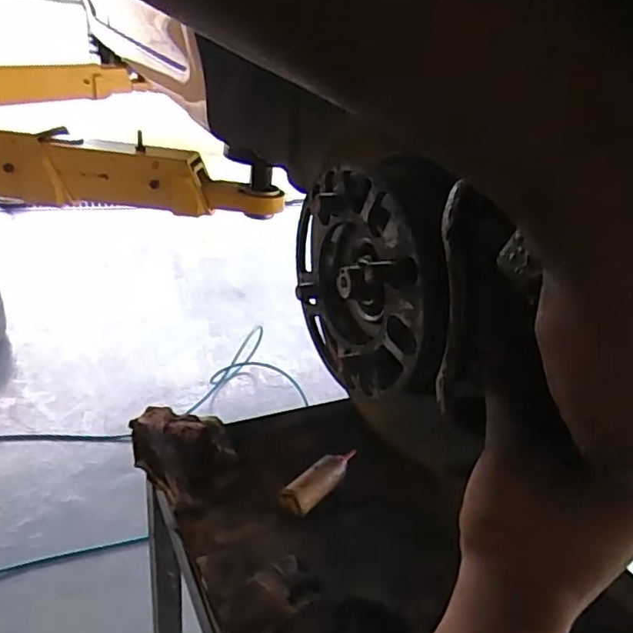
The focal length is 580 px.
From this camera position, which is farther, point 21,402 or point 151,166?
point 21,402

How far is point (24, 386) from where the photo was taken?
213.8 cm

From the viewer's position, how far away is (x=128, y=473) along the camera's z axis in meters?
1.79

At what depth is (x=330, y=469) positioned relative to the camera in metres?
0.77

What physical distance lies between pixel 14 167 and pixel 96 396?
56.31 inches

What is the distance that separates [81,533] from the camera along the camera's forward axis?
1589 mm

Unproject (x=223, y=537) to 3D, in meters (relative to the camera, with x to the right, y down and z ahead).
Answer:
(-0.114, 0.270, 0.708)

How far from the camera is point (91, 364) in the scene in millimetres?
2246

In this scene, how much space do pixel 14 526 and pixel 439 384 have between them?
1.67m

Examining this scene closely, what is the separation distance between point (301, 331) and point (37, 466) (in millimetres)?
1176

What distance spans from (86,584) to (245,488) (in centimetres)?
92.2

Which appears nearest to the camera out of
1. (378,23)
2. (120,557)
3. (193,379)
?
(378,23)

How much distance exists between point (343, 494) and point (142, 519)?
40.68 inches

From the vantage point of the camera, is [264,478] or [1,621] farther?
[1,621]

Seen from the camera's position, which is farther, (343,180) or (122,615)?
(122,615)

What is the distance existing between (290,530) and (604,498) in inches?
21.49

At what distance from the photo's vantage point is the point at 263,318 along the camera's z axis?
273.4cm

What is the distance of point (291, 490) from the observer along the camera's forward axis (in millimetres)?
733

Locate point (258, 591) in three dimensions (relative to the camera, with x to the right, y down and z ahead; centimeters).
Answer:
(-6.3, 30.0, 62.8)

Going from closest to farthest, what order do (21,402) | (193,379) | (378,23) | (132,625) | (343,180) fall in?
(378,23), (343,180), (132,625), (21,402), (193,379)

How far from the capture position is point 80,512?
1658mm

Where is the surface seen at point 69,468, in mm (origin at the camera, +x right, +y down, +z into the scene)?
(-768, 472, 1819)

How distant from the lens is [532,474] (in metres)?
0.24
